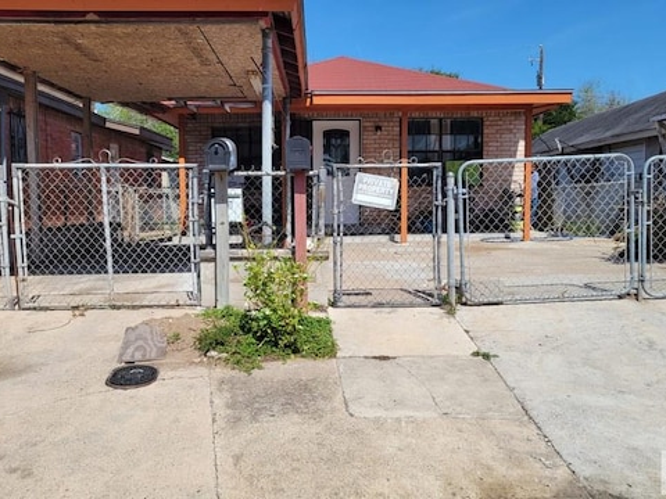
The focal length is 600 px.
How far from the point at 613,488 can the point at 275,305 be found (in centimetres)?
266

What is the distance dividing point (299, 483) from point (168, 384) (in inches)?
63.1

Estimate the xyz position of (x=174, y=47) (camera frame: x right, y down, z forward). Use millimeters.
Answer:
(-1985, -2520, 7417)

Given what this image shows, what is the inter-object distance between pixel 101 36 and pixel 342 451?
5765 mm

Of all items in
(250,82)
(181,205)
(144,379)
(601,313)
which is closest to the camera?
(144,379)

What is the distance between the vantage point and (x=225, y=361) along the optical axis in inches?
182

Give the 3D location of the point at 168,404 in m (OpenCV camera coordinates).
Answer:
(-1.08, 1.01, 3.89)

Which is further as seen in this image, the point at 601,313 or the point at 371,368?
the point at 601,313

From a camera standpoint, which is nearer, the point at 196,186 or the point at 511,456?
the point at 511,456

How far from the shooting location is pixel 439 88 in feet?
40.0

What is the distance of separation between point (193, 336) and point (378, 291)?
2301 millimetres

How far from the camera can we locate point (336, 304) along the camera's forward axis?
19.8 feet

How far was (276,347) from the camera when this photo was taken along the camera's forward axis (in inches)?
190

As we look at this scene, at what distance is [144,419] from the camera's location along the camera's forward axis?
3656mm

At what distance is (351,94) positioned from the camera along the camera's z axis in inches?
433

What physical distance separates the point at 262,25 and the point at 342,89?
5.48m

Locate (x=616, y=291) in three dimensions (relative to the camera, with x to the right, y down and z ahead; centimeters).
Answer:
(294, 44, 626)

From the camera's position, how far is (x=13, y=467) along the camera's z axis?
3.09m

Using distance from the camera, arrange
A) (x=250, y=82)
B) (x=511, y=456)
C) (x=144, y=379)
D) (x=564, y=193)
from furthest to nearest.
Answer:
(x=564, y=193), (x=250, y=82), (x=144, y=379), (x=511, y=456)

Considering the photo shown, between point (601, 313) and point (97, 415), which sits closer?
point (97, 415)

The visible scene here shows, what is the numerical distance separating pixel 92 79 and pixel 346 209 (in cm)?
572

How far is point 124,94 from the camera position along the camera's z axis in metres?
10.9

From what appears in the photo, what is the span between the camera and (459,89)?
39.2 ft
